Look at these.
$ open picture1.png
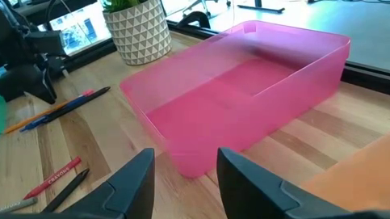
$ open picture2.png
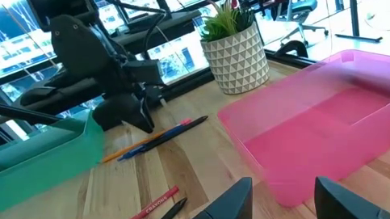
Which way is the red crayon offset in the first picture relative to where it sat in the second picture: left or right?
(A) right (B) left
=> (B)
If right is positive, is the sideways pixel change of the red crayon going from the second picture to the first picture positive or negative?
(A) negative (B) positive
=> (A)
